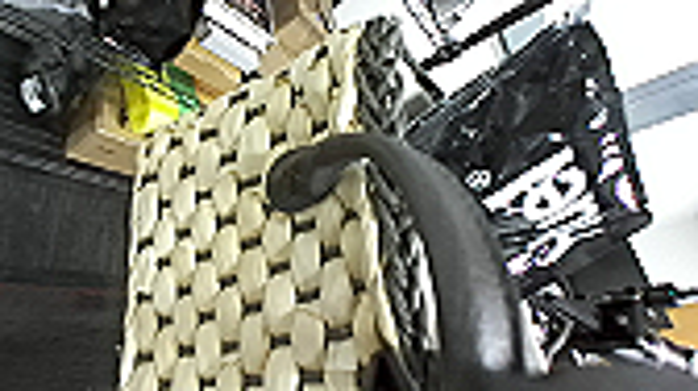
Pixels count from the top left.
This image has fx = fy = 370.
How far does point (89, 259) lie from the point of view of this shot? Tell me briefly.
Point (89, 259) is at a depth of 84.1 centimeters.
